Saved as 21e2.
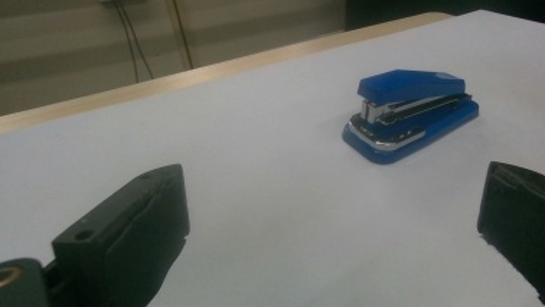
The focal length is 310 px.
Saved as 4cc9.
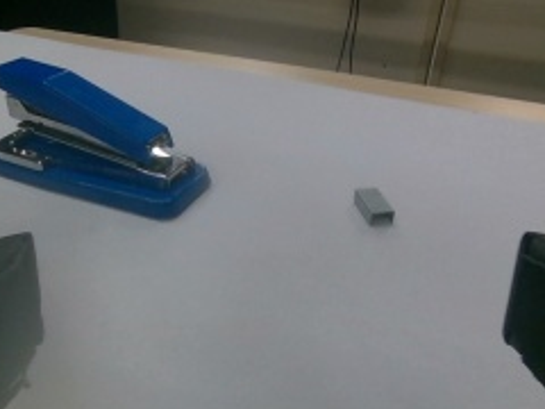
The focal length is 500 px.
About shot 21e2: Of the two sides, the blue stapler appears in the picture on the right.
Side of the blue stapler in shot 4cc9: left.
